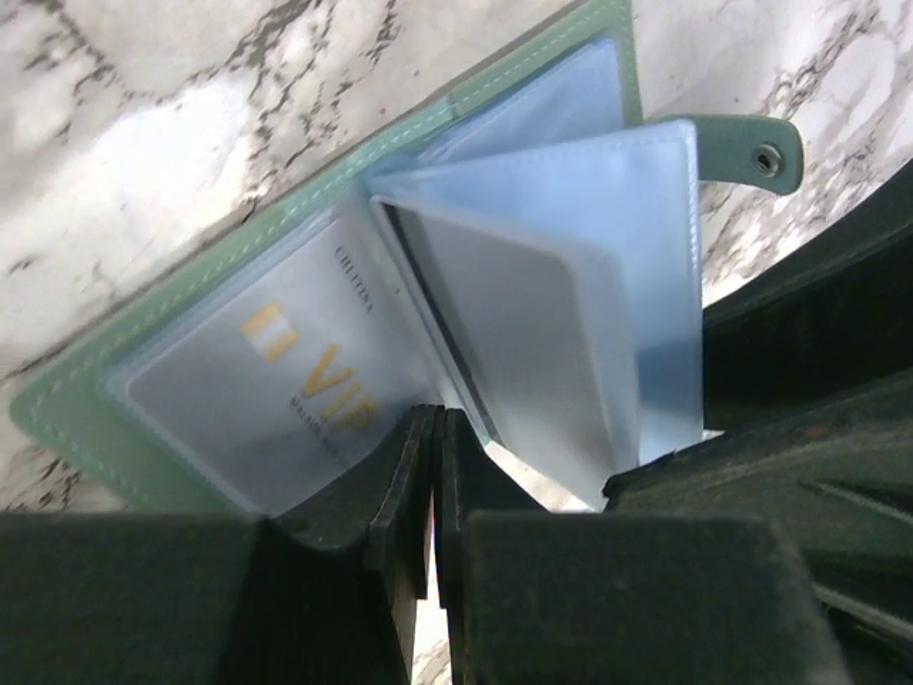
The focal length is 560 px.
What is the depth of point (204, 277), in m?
0.109
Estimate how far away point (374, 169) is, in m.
0.121
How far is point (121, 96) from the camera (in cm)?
8.9
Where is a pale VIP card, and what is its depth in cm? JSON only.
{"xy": [283, 377], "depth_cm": 12.6}
